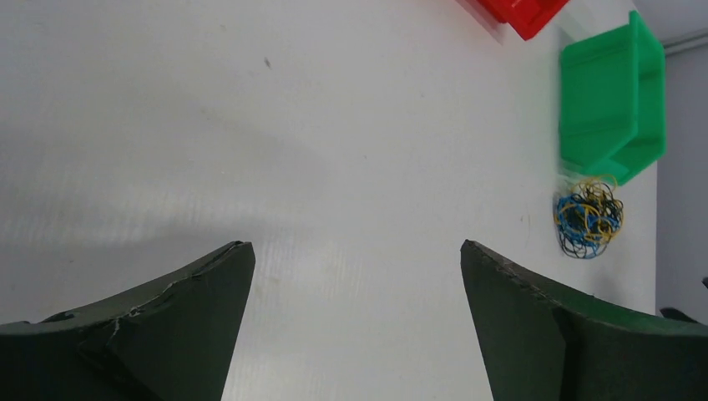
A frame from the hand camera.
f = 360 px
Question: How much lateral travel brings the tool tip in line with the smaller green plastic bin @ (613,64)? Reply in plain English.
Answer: In the left-right direction, the smaller green plastic bin is displaced from the claw by 28.8 centimetres to the right.

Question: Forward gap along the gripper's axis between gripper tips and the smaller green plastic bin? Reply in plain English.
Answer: Measured along the approach axis, the fingertips are short of the smaller green plastic bin by 30.1 centimetres.

